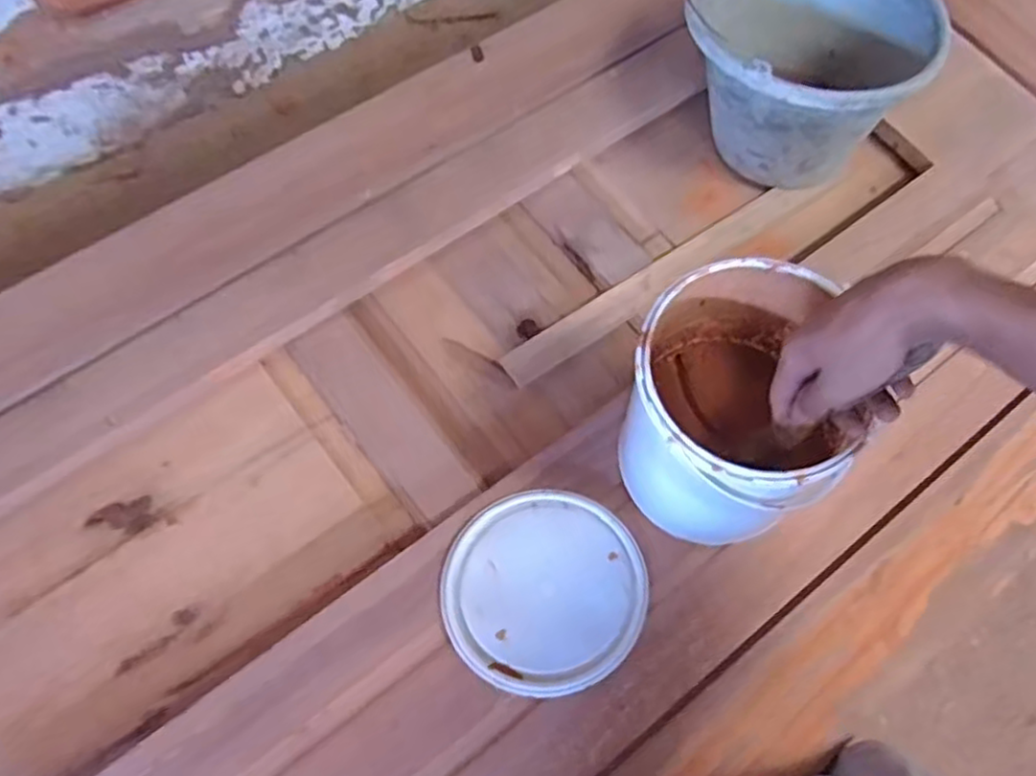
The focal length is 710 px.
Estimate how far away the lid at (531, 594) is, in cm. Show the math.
Opposite edges: (438, 594), (649, 594)
True size: about 18.5 cm
Size in pixels = 649 - 438 = 211 px
Depth = focal length * true size / size in pixels = 710 * 18.5 / 211 = 62.3 cm
